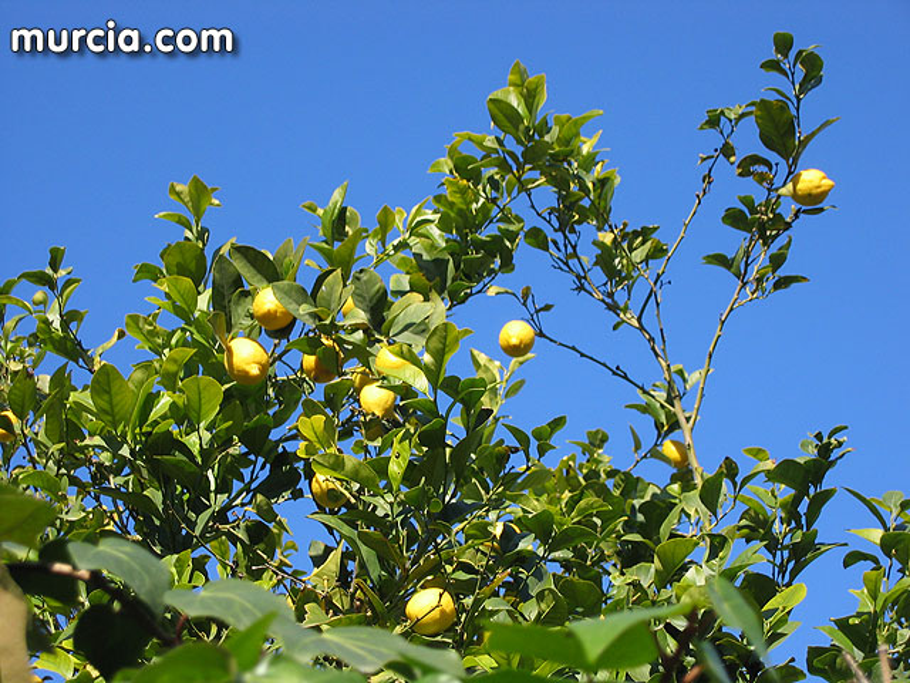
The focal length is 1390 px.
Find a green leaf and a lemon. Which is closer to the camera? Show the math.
Green leaf: pixel (378, 650), depth ≈ 82.1 cm
Lemon: pixel (808, 187), depth ≈ 219.3 cm
Compare the depths: 82.1 < 219.3
Closer to the camera: green leaf
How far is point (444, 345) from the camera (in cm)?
148.9
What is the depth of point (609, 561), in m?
1.954
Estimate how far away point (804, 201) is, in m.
2.210
